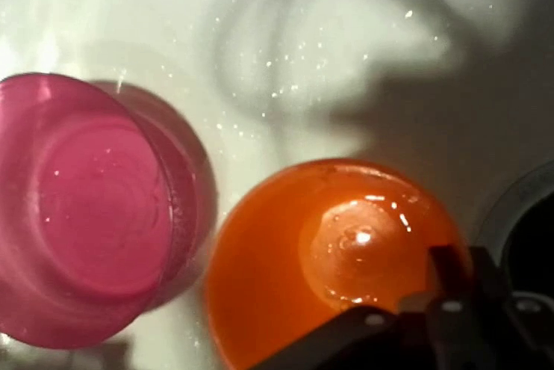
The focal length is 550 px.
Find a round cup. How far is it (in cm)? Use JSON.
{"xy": [330, 233], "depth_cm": 20.7}
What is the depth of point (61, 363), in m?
0.30
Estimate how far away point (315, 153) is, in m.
0.26
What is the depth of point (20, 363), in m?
0.30
